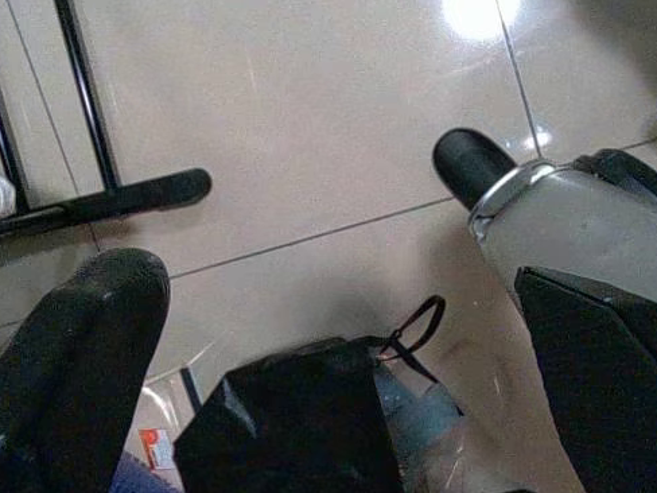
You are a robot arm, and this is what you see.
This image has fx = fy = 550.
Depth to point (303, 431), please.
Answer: about 54.8 cm
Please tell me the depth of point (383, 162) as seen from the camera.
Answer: about 64.7 cm
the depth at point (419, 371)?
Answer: about 65.6 cm
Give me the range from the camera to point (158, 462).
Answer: about 82.1 cm
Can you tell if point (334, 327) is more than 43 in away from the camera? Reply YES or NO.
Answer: NO
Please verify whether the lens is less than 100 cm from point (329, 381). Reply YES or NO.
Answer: YES
